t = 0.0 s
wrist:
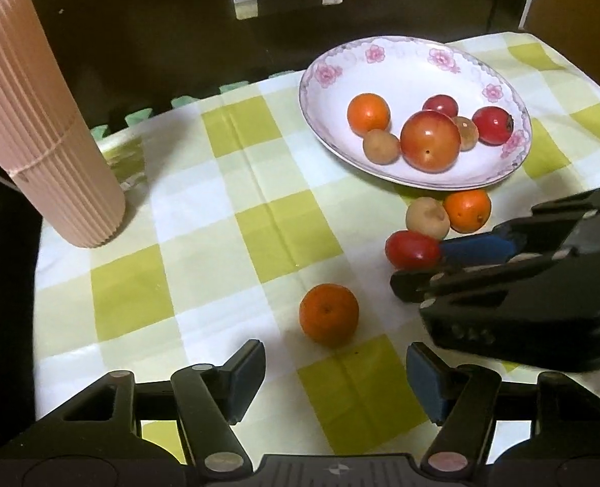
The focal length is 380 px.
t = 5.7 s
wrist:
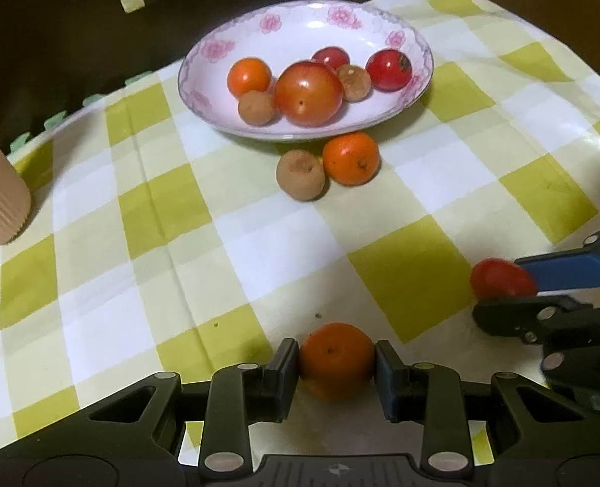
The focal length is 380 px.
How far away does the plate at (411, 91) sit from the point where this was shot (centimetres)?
23.1 centimetres
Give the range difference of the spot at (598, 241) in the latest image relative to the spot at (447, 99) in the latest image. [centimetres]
-13.5 centimetres
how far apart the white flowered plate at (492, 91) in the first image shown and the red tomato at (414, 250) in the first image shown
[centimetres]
18.9 centimetres
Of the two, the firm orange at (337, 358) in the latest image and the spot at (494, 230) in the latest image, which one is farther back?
The spot at (494, 230) in the latest image
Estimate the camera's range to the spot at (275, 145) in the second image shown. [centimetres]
25.3 centimetres
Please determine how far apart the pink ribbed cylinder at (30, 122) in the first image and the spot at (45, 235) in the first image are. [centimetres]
13.7 centimetres
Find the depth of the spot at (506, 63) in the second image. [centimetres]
28.0 centimetres
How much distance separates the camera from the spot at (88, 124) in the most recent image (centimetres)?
29.0 centimetres
